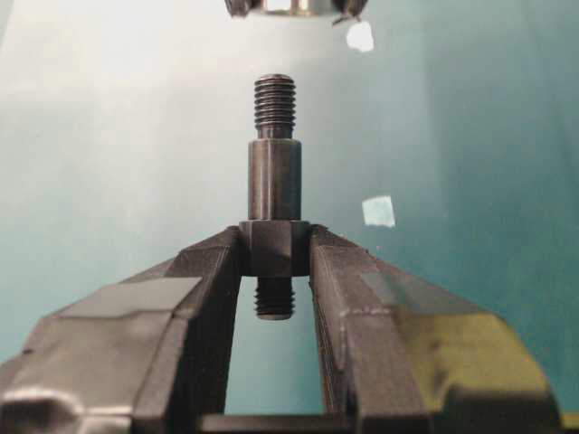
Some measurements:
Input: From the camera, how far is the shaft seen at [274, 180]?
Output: 15.7 centimeters
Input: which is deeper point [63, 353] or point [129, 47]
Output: Point [129, 47]
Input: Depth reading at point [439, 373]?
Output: 6.8 centimeters
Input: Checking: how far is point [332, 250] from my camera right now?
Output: 12.9 centimeters
